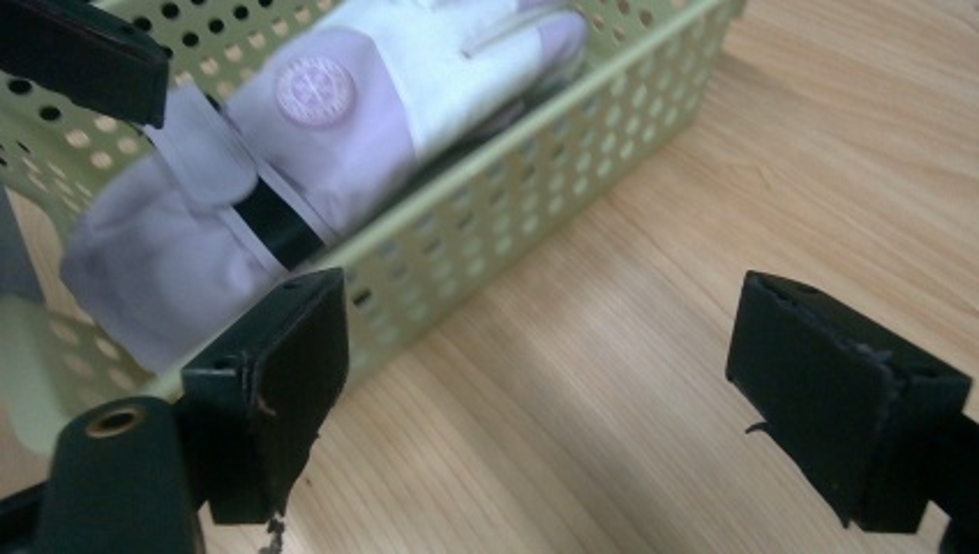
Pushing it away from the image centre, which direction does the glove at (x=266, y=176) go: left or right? left
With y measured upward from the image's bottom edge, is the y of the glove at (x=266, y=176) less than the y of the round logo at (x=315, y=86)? yes
